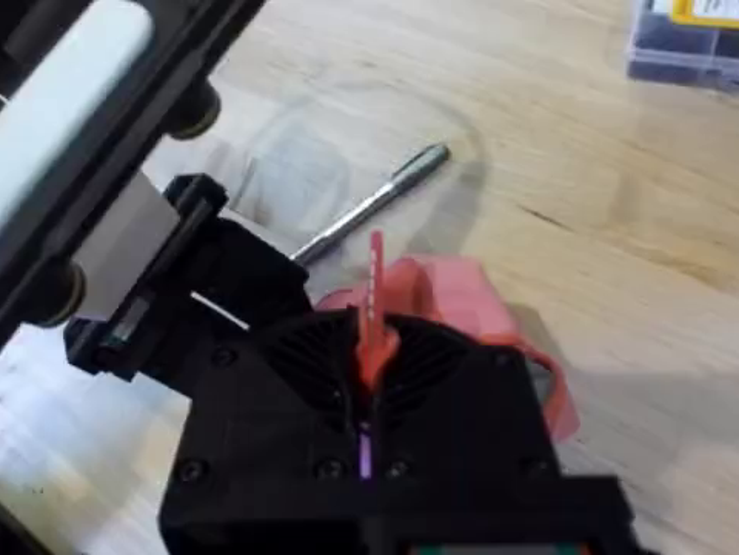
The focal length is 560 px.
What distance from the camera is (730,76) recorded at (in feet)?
1.07

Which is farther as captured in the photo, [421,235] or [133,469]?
[133,469]

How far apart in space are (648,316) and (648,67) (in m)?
0.16

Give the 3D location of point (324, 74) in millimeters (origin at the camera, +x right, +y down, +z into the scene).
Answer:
(-35, -156, 430)

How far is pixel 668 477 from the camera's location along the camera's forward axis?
32.0 cm

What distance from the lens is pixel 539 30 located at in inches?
15.33

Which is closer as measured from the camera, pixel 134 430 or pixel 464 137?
pixel 464 137

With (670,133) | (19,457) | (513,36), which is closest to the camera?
(670,133)

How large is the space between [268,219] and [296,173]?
0.04 metres

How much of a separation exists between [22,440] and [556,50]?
1.633 ft

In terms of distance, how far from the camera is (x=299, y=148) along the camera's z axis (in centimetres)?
42.4

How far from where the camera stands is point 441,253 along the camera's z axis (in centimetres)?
38.0

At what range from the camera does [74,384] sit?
1.443 feet

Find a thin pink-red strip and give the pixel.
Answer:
(373, 301)

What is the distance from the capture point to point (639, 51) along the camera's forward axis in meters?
0.34

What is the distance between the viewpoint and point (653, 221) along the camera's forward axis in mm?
347

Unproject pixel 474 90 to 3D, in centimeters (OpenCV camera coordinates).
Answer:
(7.4, -13.1, 39.4)

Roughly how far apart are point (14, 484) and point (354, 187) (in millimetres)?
353
